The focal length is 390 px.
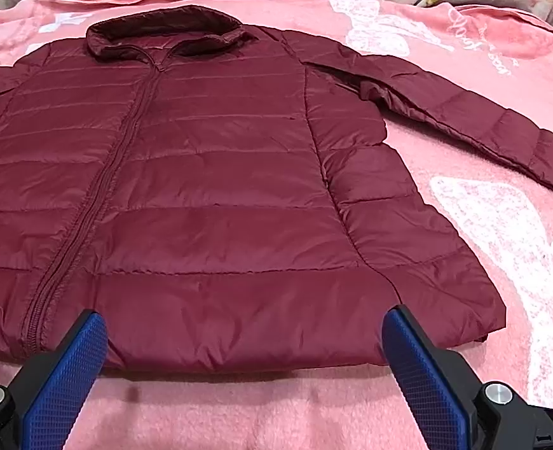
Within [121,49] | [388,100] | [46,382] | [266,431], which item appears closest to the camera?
[46,382]

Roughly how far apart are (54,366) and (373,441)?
0.535 ft

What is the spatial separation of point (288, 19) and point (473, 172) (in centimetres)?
44.3

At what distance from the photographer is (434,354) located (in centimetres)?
8.8

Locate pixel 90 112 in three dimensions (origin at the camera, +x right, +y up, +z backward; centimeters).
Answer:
(-19.8, 12.0, -37.7)

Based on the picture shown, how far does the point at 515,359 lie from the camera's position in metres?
0.210

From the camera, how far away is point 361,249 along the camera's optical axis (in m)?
0.255

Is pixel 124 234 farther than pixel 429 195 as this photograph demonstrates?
No

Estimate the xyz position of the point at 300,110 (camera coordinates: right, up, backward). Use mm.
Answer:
(26, 118, -395)

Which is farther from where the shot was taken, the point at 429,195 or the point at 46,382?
the point at 429,195

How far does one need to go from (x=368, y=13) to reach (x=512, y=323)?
66.4 centimetres

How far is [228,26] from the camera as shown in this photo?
525 mm

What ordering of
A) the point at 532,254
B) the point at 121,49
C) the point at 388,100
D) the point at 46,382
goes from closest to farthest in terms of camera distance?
the point at 46,382, the point at 532,254, the point at 388,100, the point at 121,49

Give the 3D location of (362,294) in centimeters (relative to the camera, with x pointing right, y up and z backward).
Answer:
(4.8, -3.8, -21.3)

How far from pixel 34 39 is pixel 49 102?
1.040 ft

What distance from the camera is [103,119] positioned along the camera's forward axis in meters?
0.368

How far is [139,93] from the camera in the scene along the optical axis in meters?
0.419

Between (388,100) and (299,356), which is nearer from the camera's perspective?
(299,356)

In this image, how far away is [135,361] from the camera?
0.590 feet

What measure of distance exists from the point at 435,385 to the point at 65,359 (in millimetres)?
88

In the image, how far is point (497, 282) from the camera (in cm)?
25.5

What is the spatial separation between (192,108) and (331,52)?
0.241 m

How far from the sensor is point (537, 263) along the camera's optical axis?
10.57 inches
